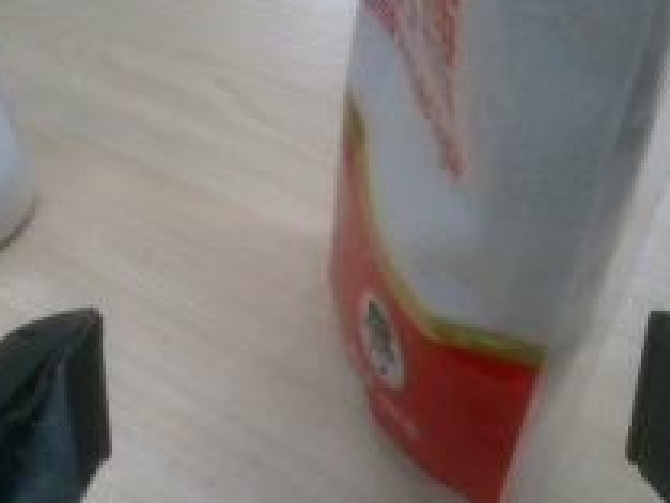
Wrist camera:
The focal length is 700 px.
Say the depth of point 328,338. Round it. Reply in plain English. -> It's roughly 20cm from the lens.
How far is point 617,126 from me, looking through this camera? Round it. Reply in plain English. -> Around 8cm.
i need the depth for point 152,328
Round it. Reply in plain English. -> Roughly 21cm.
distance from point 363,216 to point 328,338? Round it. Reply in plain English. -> About 6cm, straight-line.
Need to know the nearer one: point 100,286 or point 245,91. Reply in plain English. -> point 100,286
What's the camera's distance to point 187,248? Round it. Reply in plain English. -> The camera is 23cm from point 187,248.
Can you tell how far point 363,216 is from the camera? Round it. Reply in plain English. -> I'd estimate 15cm.
